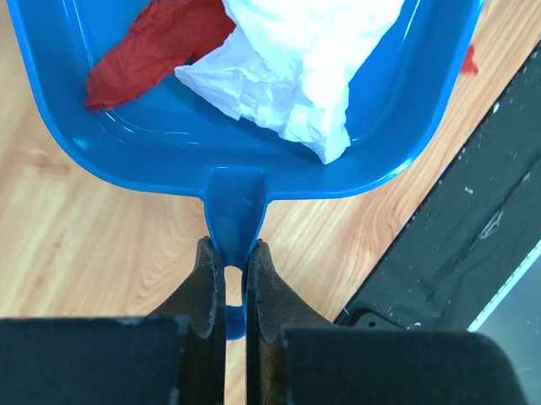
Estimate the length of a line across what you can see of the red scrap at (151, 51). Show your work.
Real size ≈ 1.8 cm
Endpoints: (133, 22), (167, 76)
Size in pixels = sqrt((167 - 133)^2 + (76 - 22)^2) = 64 px
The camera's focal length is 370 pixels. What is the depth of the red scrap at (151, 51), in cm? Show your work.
Depth = focal length * real size / size in pixels = 370 * 1.8 / 64 = 10.4 cm
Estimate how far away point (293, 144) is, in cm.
12.5
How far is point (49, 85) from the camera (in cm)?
10.1
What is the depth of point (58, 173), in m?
0.29
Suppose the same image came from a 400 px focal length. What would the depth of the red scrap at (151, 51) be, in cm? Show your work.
Depth = focal length * real size / size in pixels = 400 * 1.8 / 64 = 11.2 cm
